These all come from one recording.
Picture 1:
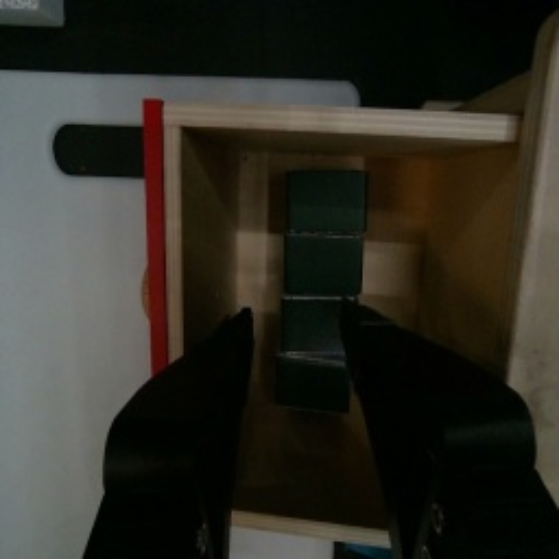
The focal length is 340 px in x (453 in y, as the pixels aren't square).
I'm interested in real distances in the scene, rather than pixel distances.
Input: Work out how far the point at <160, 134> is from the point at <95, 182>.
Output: Just about 125mm.
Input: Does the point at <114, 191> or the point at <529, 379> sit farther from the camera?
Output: The point at <114, 191> is the farther one.
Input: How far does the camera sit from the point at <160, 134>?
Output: Maybe 110mm.
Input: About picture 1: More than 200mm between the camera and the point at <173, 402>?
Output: No.
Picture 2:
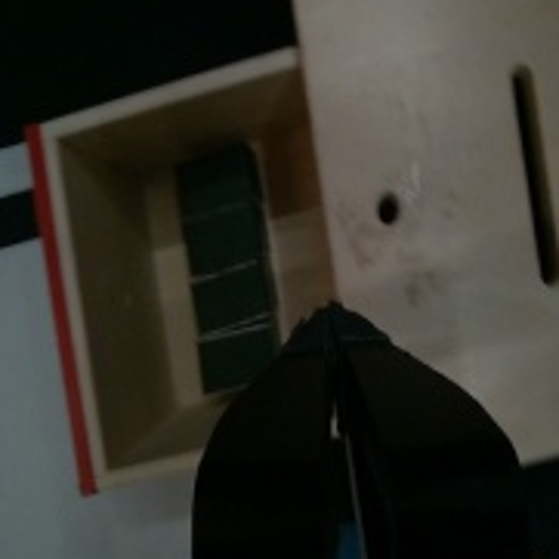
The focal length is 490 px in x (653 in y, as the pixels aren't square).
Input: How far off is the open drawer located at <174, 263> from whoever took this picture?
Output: Around 275mm.
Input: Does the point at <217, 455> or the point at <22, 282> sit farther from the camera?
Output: The point at <22, 282> lies farther out.
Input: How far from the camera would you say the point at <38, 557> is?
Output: Somewhere near 287mm.
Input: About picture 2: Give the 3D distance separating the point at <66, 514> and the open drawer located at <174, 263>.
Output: Best guess: 127mm.
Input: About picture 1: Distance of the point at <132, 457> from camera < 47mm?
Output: No.
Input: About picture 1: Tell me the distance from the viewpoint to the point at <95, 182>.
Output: Around 209mm.
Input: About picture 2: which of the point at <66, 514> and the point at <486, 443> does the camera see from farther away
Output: The point at <66, 514>, it's more distant.
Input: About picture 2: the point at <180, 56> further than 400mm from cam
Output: No.
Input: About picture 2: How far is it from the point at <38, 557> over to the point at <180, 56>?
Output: They're about 234mm apart.
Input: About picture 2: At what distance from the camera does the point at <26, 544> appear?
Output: 288mm from the camera.
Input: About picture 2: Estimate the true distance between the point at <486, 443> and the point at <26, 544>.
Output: That's roughly 295mm.
